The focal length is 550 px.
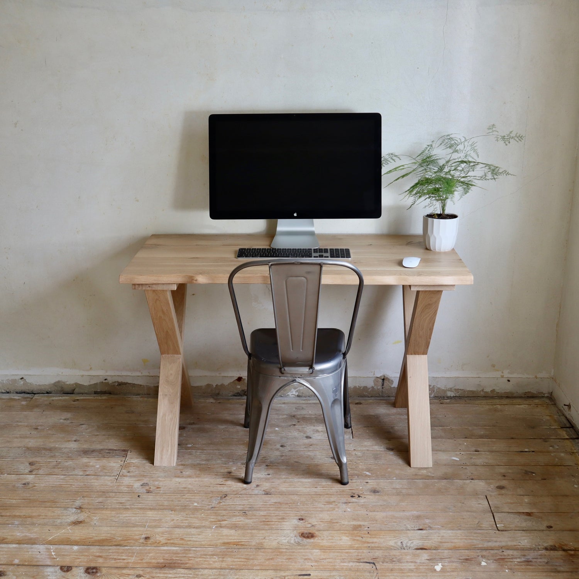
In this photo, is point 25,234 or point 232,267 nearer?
point 232,267

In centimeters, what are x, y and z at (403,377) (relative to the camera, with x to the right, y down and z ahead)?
(51, 39, 245)

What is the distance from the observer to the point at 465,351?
2598 mm

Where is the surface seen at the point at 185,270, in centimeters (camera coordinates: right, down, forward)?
(-38, -7, 199)

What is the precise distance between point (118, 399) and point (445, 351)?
1.58 meters

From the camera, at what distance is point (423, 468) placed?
2.13 meters

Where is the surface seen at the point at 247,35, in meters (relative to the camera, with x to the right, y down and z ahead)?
(-0.17, -1.01, 2.19)

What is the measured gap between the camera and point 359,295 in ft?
6.00

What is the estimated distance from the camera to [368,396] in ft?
8.73

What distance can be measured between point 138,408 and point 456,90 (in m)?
1.98

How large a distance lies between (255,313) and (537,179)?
4.47 feet

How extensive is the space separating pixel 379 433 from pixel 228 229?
1100 millimetres

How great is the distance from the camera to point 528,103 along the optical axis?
2234mm

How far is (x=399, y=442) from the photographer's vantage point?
7.52 feet

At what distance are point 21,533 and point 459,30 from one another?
2.43 meters

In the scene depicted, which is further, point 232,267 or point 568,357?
point 568,357

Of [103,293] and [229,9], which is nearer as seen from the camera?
[229,9]

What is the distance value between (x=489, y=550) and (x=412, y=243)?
1.16 metres

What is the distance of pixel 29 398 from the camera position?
266 cm

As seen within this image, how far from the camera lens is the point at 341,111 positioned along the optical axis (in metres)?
2.27

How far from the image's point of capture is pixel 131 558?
5.65ft
